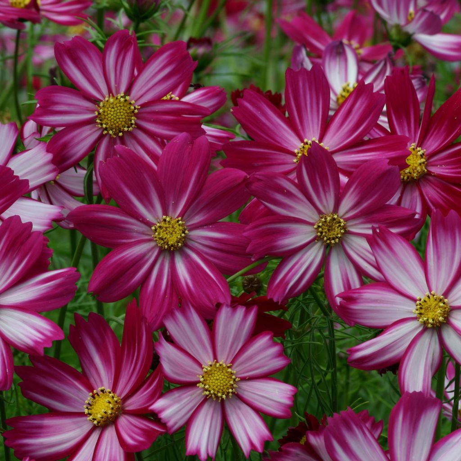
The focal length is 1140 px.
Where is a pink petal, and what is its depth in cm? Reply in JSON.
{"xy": [108, 225], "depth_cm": 40.8}
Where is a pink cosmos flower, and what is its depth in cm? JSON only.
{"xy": [167, 228], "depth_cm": 41.6}
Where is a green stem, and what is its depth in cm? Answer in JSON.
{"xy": [65, 308], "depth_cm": 46.2}
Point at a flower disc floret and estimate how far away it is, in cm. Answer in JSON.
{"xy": [116, 115], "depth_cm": 42.6}
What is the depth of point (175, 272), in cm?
41.1
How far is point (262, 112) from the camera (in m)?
0.430
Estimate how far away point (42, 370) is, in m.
0.407
